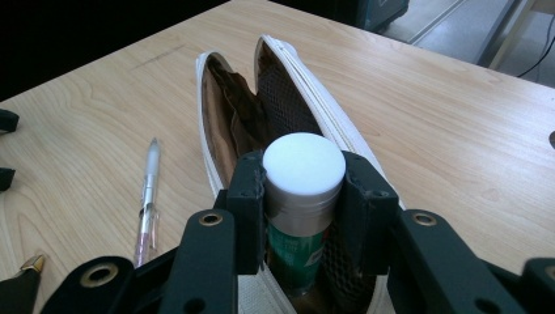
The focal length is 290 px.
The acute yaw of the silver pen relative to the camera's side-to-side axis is 78 deg.
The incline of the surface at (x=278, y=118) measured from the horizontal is 75 deg.
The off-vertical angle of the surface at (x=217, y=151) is 35 deg.
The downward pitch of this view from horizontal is 49 deg.
